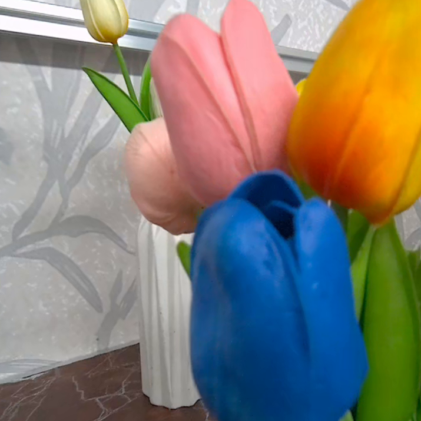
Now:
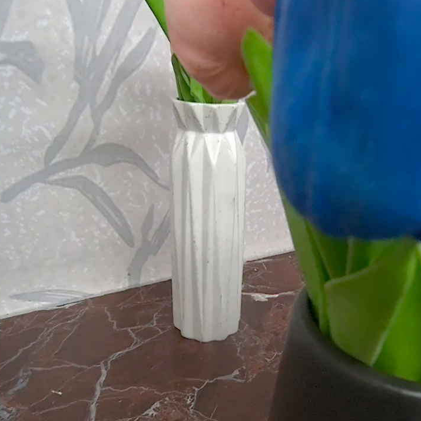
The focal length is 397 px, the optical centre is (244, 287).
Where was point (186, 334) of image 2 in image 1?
[155, 401]
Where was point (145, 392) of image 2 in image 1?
out of view
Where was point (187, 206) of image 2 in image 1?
[153, 280]
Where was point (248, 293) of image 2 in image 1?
hidden
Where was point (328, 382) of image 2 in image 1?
out of view
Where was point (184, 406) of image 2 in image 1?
out of view
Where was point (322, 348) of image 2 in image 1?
out of view
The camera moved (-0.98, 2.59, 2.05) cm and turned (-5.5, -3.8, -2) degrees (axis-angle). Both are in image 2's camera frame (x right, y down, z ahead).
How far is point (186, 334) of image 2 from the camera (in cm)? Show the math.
In image 1: (155, 401)
Lens distortion: small, but non-square pixels can throw off triangulation
Estimated depth ~ 46.6 cm
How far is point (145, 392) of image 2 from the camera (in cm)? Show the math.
In image 1: out of view, so can't triangulate
Estimated depth ~ 39.2 cm
